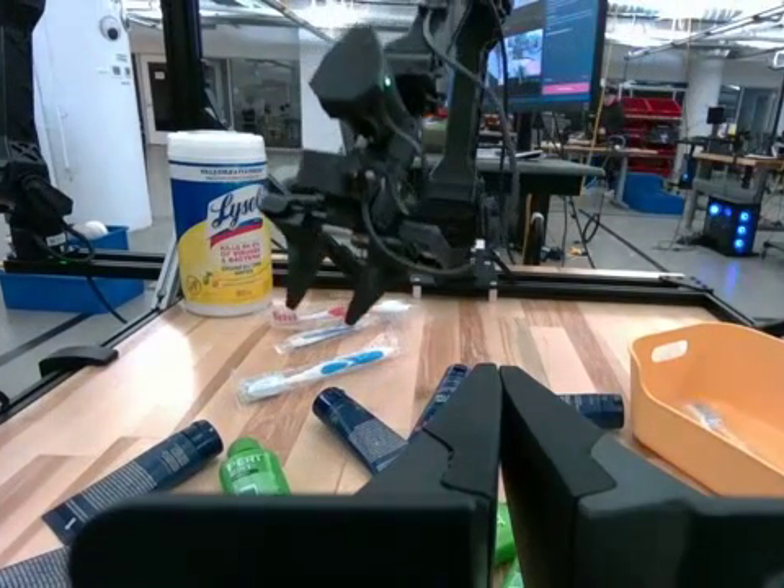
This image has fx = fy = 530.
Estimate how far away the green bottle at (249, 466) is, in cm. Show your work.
True span ≈ 3.7 cm
Endpoints: (222, 466), (280, 466)
Span in the image = 280 − 222 = 58 px
Distance from the camera = focal length × true span ÷ span in the image = 530 × 3.7 ÷ 58 = 33.8 cm
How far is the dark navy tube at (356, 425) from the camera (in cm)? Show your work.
True span ≈ 3.0 cm
Endpoints: (342, 440), (370, 412)
Span in the image = √((370 − 342)² + (440 − 412)²) = 40 px
Distance from the camera = focal length × true span ÷ span in the image = 530 × 3.0 ÷ 40 = 39.8 cm
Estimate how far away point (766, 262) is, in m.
4.428
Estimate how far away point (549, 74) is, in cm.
107.1
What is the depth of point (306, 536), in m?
0.035
